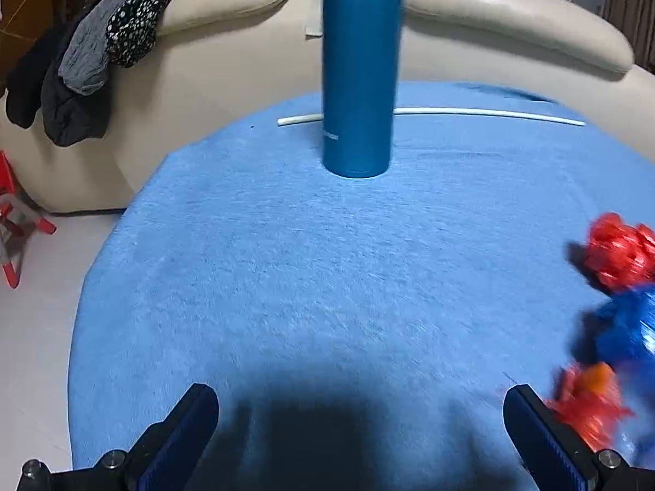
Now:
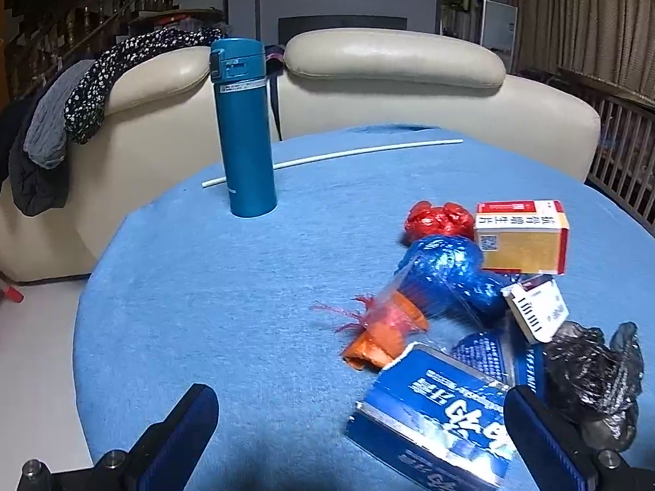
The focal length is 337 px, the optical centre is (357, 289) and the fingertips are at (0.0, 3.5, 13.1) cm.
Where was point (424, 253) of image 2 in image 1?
[649, 318]
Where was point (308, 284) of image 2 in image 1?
[463, 316]
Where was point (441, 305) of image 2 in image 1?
[644, 386]
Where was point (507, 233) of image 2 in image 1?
out of view
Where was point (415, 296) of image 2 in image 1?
[619, 371]
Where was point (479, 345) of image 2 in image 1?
out of view
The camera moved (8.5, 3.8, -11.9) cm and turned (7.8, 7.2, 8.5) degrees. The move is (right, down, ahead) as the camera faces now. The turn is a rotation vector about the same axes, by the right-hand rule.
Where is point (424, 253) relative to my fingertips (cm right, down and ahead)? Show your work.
Same point in image 1: (649, 318)
Lens distortion: too large to triangulate
Depth ≈ 25.1 cm
Right of the camera ≈ 5.1 cm
Down from the camera ≈ -2.8 cm
Offset = (right, down, depth) − fingertips = (5.1, -2.8, 25.1) − (0.0, 3.5, 13.1) = (5.1, -6.3, 12.0) cm
Between the fingers? no
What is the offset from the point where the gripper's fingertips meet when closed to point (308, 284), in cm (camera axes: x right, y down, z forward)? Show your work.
Same point in image 1: (463, 316)
Lens distortion: small
Without the rotation = (463, 316) rotated by (-7.8, -7.2, -8.5) degrees = (426, 348)
Disparity in x = 426 − 308 = 118 px
Pixels from centre = 426 − 357 = 69 px
Depth = (focal length × move right − pixels from centre × move ahead) ÷ disparity = (337 × 8.5 − 69 × (-11.9)) ÷ 118 = (2864.5 − (-821.1)) ÷ 118 = 3685.6 ÷ 118 = 31.2 cm
Right of the camera = (x − centre x) × depth ÷ focal length = (308 − 357) × 31.2 ÷ 337 = -4.5 cm
Down from the camera = (y − centre y) × depth ÷ focal length = (284 − 289) × 31.2 ÷ 337 = -0.5 cm
Offset = (right, down, depth) − fingertips = (-4.5, -0.5, 31.2) − (0.0, 3.5, 13.1) = (-4.5, -4.0, 18.1) cm
Between the fingers? no
